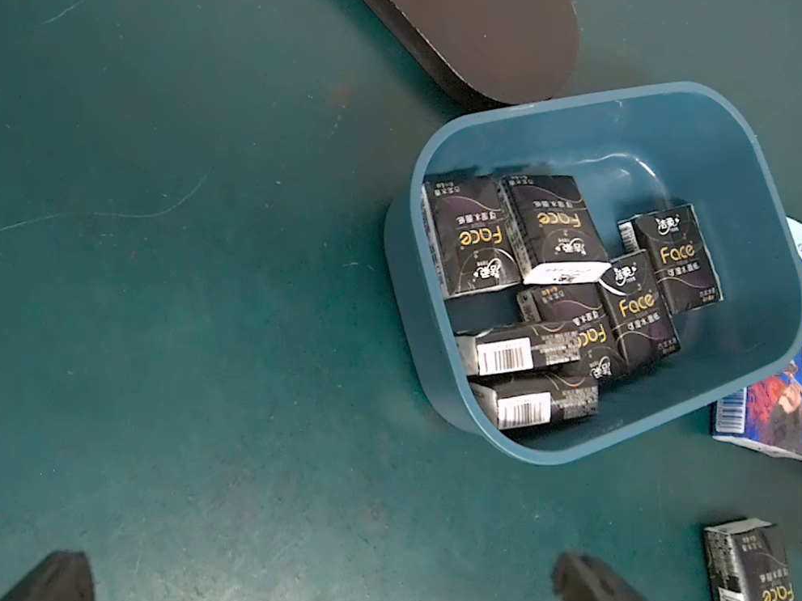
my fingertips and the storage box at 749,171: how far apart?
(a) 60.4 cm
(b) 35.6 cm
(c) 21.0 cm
b

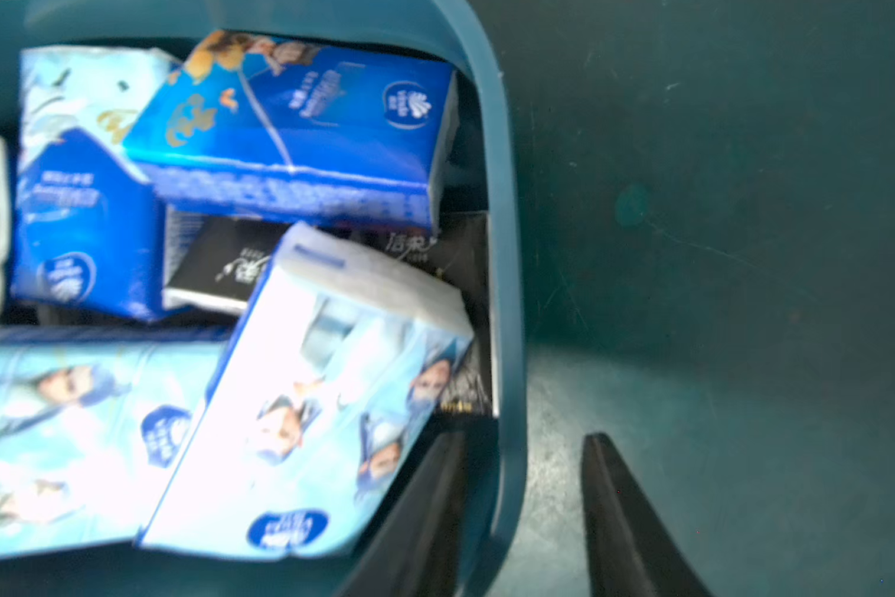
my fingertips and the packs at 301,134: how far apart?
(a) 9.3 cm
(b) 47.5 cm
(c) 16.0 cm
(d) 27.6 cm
a

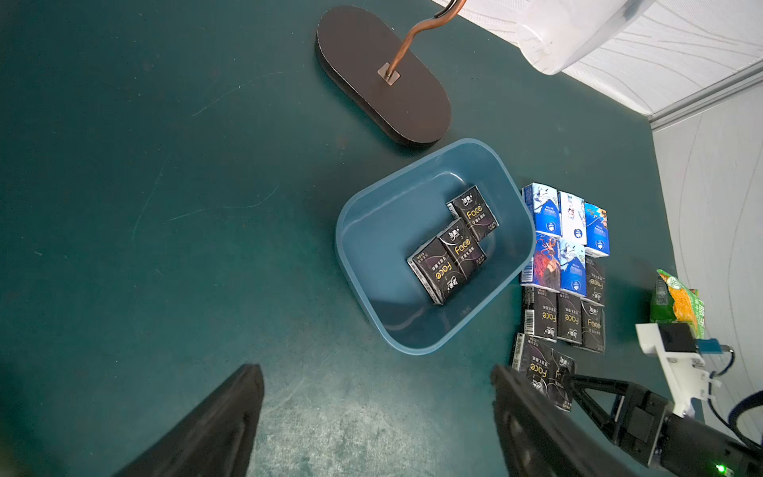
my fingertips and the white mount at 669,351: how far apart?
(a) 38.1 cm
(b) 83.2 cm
a

